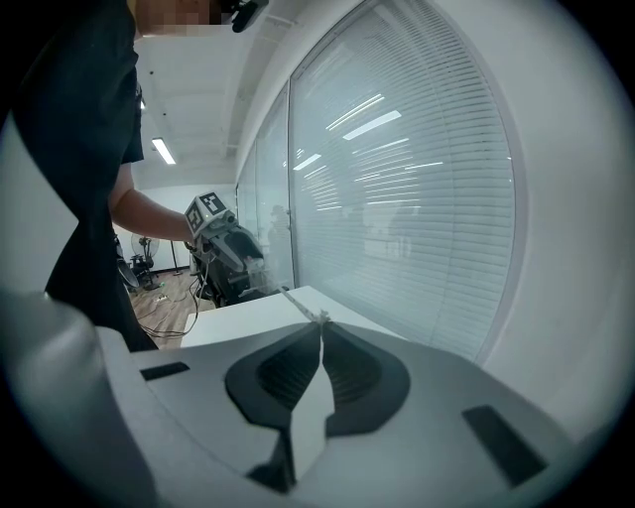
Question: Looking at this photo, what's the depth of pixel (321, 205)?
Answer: About 0.730 meters

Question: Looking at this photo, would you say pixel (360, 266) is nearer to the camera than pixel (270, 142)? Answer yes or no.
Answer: Yes

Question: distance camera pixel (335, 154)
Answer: About 0.597 meters

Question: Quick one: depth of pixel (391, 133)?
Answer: About 0.383 meters

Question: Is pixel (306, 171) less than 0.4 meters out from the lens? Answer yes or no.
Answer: No

